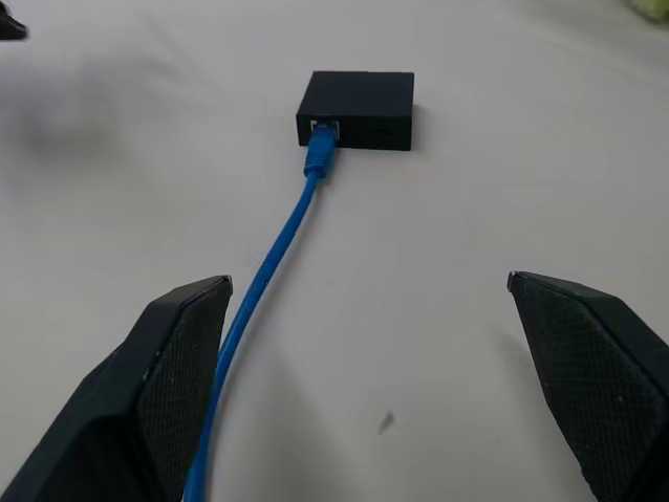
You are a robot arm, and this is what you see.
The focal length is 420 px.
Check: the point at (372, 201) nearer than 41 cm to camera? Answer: Yes.
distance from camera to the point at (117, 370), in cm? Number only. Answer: 6.1
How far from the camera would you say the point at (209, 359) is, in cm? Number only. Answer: 8.5
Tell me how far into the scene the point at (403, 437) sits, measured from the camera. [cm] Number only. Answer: 11.3
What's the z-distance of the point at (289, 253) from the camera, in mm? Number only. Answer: 158
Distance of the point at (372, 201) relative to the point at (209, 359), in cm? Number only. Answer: 10.9
